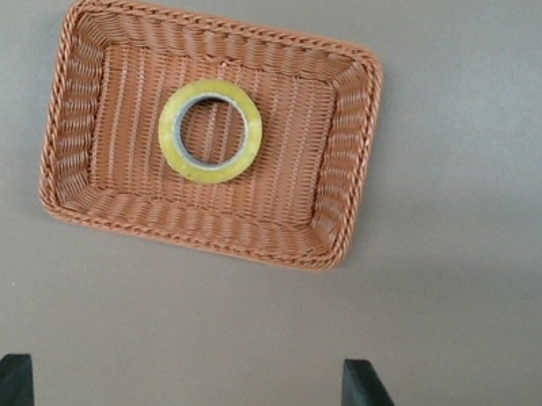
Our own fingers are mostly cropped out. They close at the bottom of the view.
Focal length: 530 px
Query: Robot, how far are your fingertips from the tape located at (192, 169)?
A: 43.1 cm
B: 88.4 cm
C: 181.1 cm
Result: A
